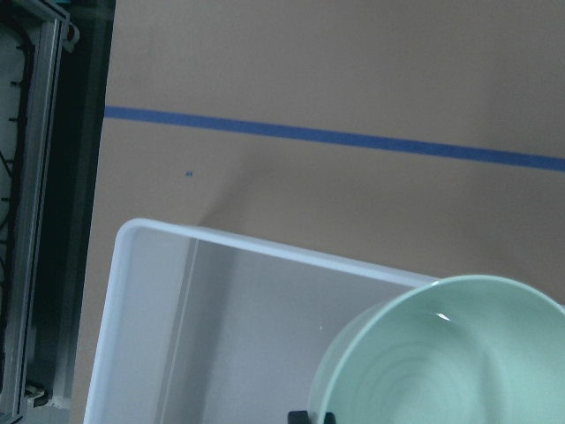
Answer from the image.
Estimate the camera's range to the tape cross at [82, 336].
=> Not in frame.
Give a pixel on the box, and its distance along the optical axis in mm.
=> [160, 309], 332 mm
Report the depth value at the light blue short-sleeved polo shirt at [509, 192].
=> Light blue short-sleeved polo shirt not found.
